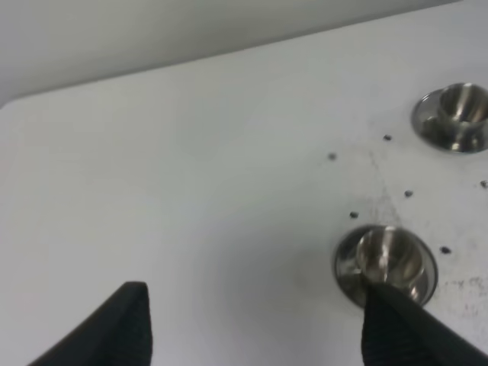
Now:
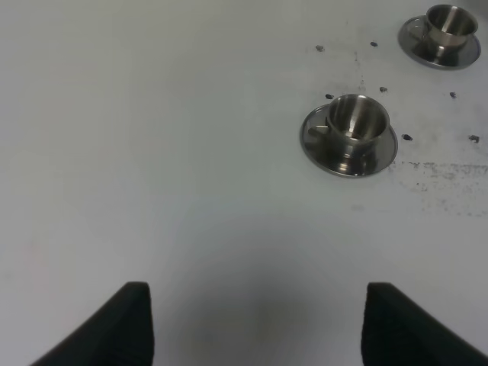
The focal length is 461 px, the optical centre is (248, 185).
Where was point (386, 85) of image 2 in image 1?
[410, 187]
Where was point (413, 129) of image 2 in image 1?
[450, 237]
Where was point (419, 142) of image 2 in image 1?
[459, 253]
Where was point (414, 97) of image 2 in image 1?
[442, 197]
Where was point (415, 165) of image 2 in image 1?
[460, 284]
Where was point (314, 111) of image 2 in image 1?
[342, 240]
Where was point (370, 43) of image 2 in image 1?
[384, 137]
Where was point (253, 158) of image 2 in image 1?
[292, 311]
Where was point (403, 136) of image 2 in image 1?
[441, 250]
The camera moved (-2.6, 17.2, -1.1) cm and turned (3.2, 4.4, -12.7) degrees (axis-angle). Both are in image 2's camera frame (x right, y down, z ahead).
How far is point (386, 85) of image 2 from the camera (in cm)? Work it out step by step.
Same point in image 1: (410, 187)
Lens distortion: small
With the camera's turn undone = (410, 187) rotated by (-3.2, -4.4, 12.7) degrees = (365, 243)
Disparity in y = 243 - 85 = 158 px
Pixels from centre = 243 - 185 = 58 px
Depth = (focal length * move down - pixels from centre * move ahead) / disparity = (461 * 17.2 - 58 * (-1.1)) / 158 = (7929.2 - (-63.8)) / 158 = 7993 / 158 = 50.6 cm
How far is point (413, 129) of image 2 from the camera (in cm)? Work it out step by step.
Same point in image 1: (450, 237)
Lens distortion: small
With the camera's turn undone = (450, 237) rotated by (-3.2, -4.4, 12.7) degrees = (393, 300)
Disparity in y = 300 - 129 = 171 px
Pixels from centre = 300 - 185 = 115 px
Depth = (focal length * move down - pixels from centre * move ahead) / disparity = (461 * 17.2 - 115 * (-1.1)) / 171 = (7929.2 - (-126.5)) / 171 = 8055.7 / 171 = 47.1 cm
